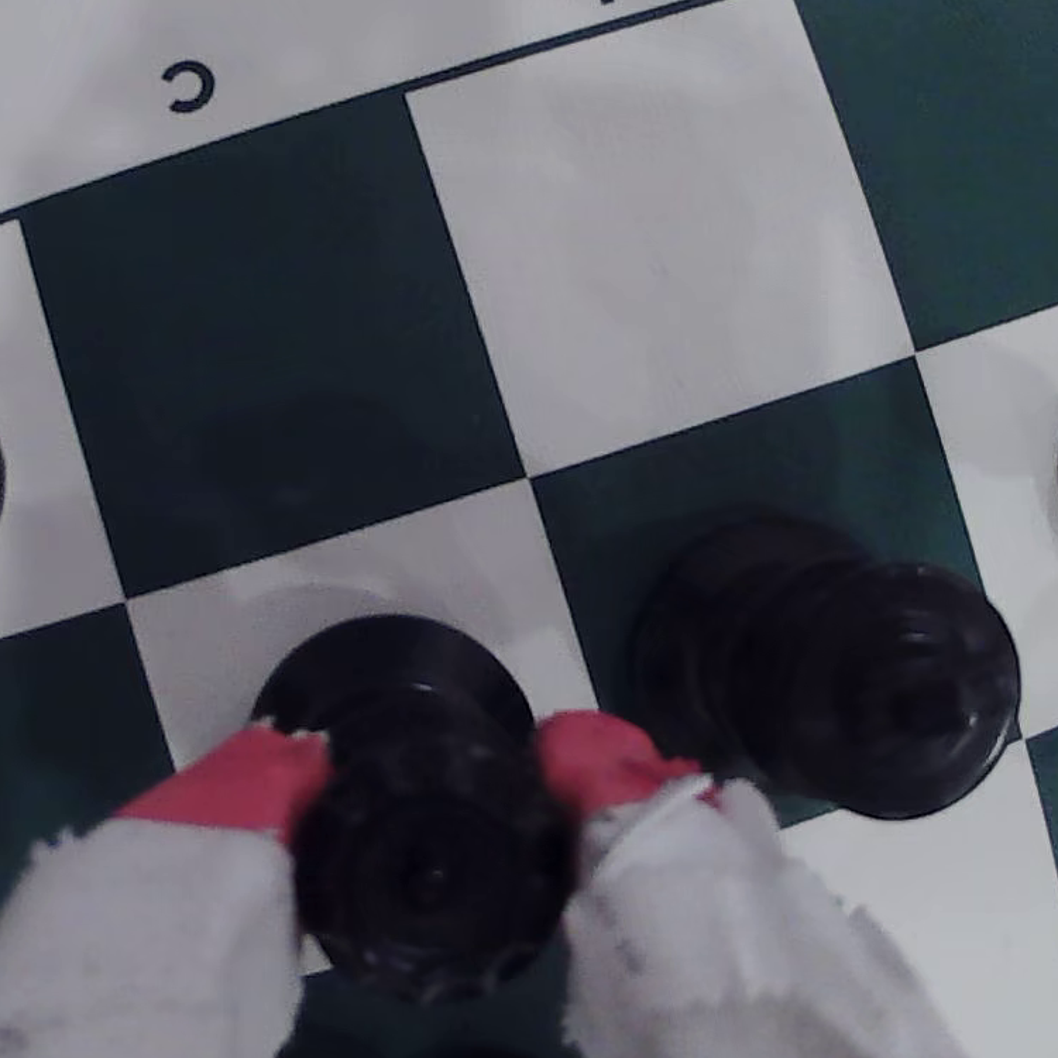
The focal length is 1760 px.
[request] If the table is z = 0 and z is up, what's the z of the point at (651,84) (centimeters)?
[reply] 0.0
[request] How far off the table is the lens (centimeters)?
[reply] 15.4
